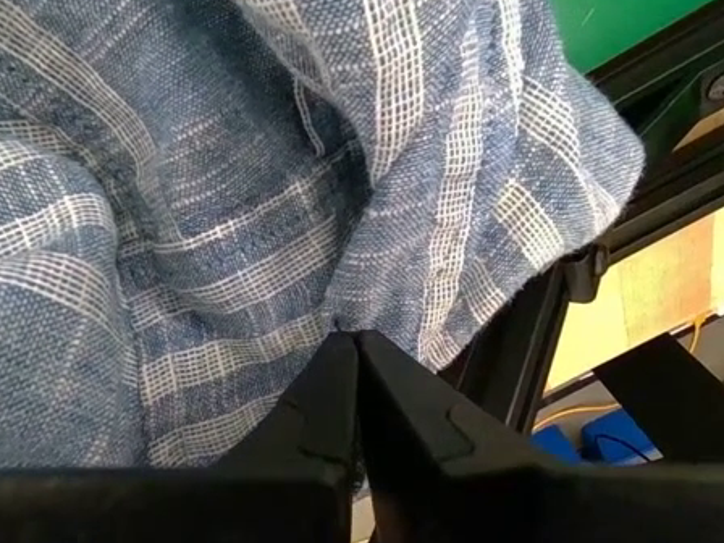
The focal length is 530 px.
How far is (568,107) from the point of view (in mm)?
115

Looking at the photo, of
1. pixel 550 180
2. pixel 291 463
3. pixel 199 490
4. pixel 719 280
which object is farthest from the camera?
pixel 719 280

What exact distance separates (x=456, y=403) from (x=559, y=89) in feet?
0.25

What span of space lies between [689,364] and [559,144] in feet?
1.29

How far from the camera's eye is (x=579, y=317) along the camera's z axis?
26.1cm

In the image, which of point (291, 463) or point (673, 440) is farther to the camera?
point (673, 440)

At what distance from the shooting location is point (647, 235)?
0.675 ft

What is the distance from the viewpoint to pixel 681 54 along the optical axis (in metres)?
0.16

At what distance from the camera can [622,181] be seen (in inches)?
4.97

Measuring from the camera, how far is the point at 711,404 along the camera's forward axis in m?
0.41

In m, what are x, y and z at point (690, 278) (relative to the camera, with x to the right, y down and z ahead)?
(0.156, 0.003, 0.266)

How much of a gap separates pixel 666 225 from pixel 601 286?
0.05 metres

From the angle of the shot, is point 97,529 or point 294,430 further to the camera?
point 294,430

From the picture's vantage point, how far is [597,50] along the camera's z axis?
0.17 meters

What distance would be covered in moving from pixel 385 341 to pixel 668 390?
410 millimetres

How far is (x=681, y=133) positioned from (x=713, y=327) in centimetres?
168.1

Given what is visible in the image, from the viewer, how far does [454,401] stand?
72mm

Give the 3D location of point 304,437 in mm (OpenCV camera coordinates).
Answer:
(-7, 20, 61)

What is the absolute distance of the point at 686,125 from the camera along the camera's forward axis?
0.16 metres

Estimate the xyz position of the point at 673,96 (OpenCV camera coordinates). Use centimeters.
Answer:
(8.8, -5.0, 15.8)

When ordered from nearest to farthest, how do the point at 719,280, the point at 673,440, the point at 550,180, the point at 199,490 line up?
1. the point at 199,490
2. the point at 550,180
3. the point at 719,280
4. the point at 673,440

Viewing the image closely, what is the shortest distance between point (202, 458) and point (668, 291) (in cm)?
23.4

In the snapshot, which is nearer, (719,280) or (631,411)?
(719,280)
